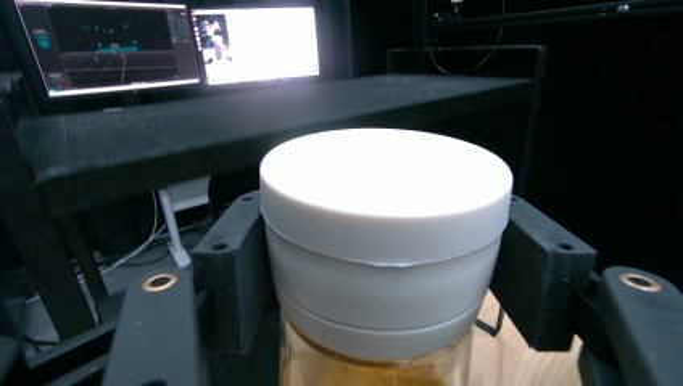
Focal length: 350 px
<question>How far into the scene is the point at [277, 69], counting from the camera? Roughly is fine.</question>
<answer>2.0m</answer>
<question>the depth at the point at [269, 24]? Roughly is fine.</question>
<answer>1.9m</answer>
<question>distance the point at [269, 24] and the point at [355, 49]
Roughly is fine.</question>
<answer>0.5m</answer>
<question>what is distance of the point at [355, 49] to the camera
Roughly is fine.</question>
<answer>1.9m</answer>
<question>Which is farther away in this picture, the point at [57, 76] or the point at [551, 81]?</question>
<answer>the point at [57, 76]</answer>
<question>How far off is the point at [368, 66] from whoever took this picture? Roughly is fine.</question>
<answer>1.8m</answer>
